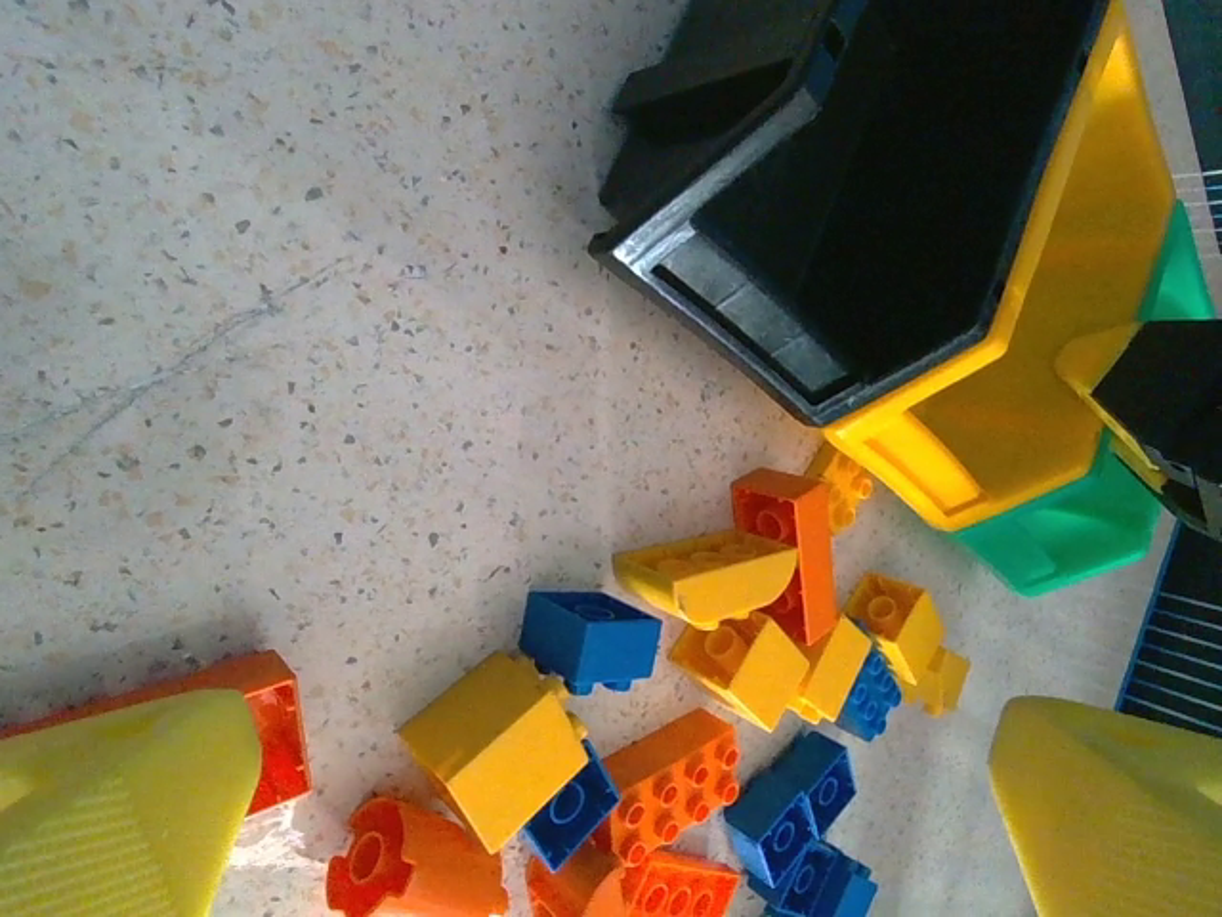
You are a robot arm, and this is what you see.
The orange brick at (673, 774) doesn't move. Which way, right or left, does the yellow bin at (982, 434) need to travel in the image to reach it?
Left.
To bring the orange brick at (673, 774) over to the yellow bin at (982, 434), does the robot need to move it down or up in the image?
Up.
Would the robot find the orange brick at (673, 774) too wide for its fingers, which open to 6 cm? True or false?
False.
